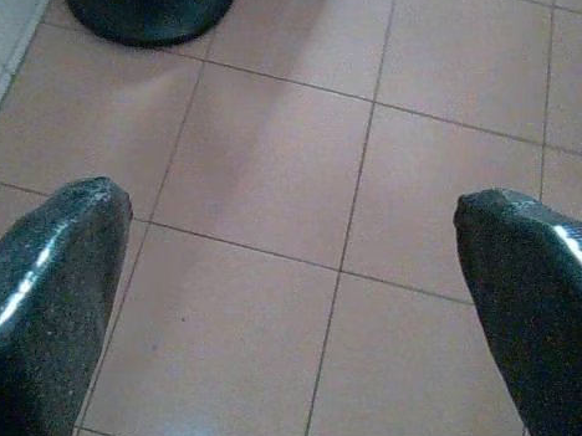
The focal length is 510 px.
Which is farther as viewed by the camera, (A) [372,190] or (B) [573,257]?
(A) [372,190]

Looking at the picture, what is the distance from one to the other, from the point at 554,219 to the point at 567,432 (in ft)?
0.10

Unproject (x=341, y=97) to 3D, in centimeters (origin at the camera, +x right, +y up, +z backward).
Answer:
(8.6, 21.0, -87.3)

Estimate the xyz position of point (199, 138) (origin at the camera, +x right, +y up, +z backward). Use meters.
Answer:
(-0.153, 0.133, -0.826)

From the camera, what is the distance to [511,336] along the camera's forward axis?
8.3 centimetres

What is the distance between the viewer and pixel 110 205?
0.09 m

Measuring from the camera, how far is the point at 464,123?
0.88 meters

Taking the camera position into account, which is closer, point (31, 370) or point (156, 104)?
point (31, 370)

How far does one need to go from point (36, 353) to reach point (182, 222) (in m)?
0.74

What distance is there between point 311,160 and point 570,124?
1.516ft

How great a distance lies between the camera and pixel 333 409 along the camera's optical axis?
71.9 cm

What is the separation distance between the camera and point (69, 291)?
7.0 centimetres

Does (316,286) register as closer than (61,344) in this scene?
No

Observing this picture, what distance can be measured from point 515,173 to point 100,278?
882 millimetres

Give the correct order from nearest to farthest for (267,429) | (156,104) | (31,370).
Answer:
(31,370) < (267,429) < (156,104)

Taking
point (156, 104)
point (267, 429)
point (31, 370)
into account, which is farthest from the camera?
point (156, 104)

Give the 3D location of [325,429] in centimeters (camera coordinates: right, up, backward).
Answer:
(4.6, -29.0, -70.8)

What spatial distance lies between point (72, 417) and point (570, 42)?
109.4 centimetres

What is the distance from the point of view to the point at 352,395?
2.389ft

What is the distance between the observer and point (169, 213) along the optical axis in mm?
786

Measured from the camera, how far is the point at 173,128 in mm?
826

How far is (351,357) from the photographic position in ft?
2.45

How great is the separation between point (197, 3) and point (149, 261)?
1.513 feet
